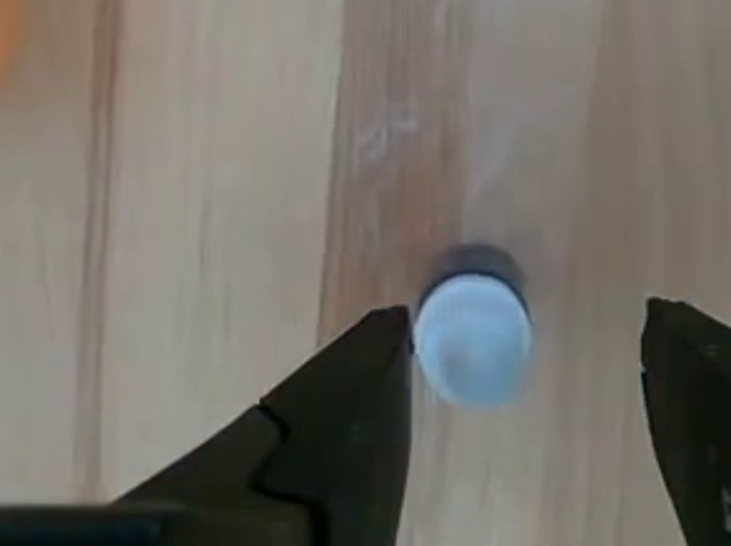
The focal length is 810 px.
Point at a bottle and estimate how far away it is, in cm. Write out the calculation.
Position in the image: (472, 332)
Opposite edges: (472, 245), (472, 407)
Size in the image = 407 - 245 = 162 px
Actual size ≈ 3.0 cm
Distance from the camera = focal length · actual size / size in the image = 810 · 3.0 / 162 = 15.0 cm
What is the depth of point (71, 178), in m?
0.155
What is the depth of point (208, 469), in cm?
6.3
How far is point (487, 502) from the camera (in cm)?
15.8
